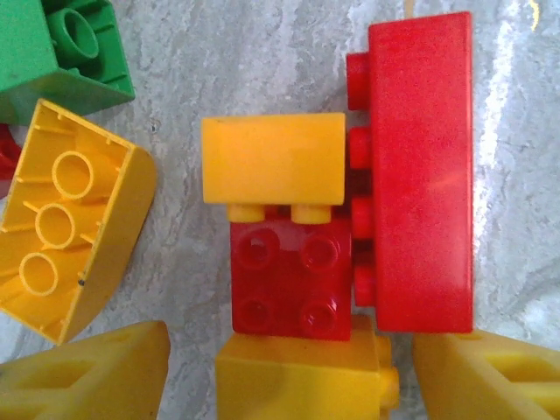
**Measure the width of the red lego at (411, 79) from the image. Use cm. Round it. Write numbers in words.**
two centimetres

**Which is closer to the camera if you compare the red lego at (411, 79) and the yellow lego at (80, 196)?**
the red lego

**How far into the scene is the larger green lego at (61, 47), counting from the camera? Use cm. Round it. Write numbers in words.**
nine centimetres

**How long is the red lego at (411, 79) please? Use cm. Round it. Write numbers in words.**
six centimetres

